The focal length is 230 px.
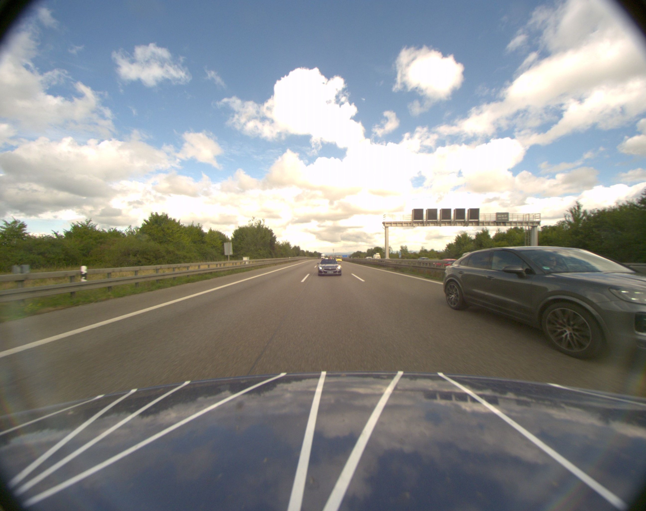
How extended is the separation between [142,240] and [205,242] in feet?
73.5

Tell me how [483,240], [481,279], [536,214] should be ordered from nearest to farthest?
[481,279], [536,214], [483,240]

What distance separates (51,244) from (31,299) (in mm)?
27282

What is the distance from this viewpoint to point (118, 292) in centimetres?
992

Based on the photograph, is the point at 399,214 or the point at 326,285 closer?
the point at 326,285

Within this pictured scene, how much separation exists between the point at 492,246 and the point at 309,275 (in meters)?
45.9

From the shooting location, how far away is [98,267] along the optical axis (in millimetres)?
22237

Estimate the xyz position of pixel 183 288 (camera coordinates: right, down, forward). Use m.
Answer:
(-7.57, 1.63, 12.20)

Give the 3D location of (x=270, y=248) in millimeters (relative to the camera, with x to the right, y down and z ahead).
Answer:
(-11276, -2042, 47860)

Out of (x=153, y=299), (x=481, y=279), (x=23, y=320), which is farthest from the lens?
(x=153, y=299)

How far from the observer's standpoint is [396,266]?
24.1m

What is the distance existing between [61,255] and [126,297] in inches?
1016

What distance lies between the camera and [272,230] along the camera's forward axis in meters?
52.4

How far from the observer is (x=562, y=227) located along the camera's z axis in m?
34.8

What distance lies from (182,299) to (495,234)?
66.9 meters

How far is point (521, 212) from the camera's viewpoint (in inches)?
1217

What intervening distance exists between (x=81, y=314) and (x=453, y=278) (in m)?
10.9

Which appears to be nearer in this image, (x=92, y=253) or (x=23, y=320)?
(x=23, y=320)

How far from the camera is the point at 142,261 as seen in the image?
23105mm

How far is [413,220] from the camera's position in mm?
30885

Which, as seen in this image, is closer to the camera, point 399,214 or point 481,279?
point 481,279

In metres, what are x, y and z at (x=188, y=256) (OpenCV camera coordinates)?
(-15.84, -0.16, 26.51)

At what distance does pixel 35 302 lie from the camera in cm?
664
